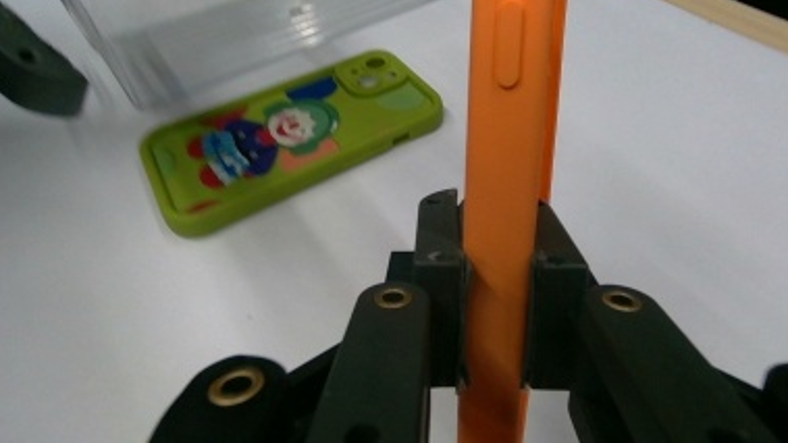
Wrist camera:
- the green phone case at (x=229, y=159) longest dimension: 15cm
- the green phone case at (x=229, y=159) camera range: 23cm
